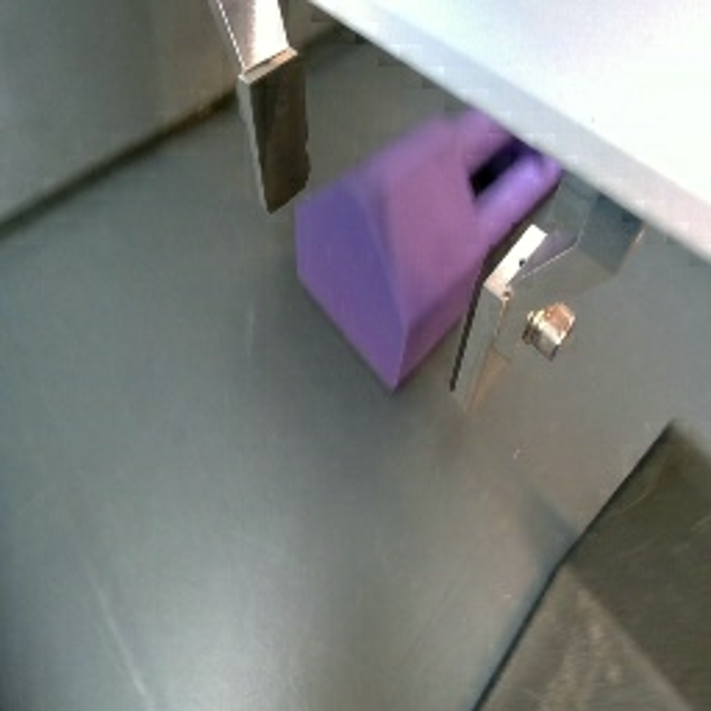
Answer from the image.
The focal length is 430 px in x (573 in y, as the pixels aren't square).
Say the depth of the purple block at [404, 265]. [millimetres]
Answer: 127 mm
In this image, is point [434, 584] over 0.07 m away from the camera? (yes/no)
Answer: Yes
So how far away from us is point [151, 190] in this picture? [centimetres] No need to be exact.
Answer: 19 cm
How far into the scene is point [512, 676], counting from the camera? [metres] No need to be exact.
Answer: 0.11 m
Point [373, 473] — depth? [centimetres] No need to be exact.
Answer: 14 cm
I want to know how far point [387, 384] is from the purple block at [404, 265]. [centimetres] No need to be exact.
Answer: 4 cm
